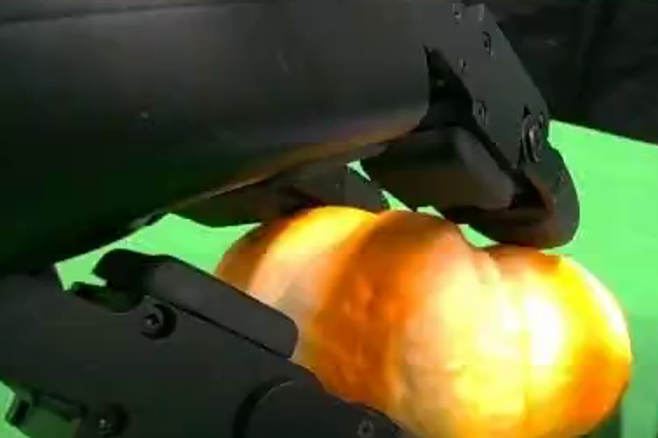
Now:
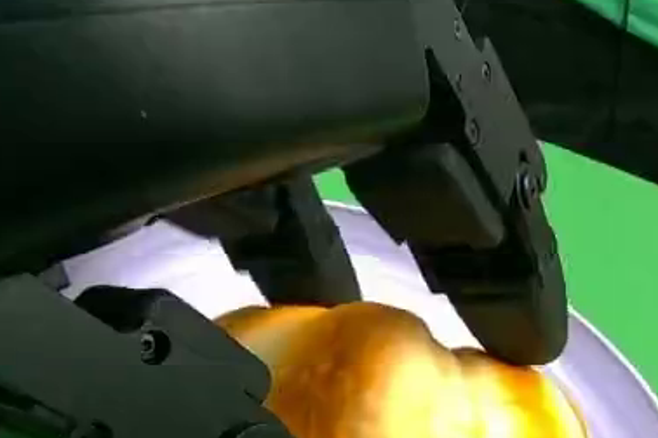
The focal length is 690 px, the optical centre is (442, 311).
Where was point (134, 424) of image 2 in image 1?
on the gripper
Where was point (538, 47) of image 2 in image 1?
out of view
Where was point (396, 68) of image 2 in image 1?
on the gripper
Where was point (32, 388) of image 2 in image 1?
on the gripper
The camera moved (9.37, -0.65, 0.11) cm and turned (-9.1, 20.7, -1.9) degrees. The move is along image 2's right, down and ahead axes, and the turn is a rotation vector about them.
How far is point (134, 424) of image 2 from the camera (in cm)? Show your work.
Match in image 1: it moves with the camera, so can't triangulate
Estimated depth ≈ 8.4 cm
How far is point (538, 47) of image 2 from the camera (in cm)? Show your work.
Match in image 1: out of view, so can't triangulate
Estimated depth ≈ 79.2 cm
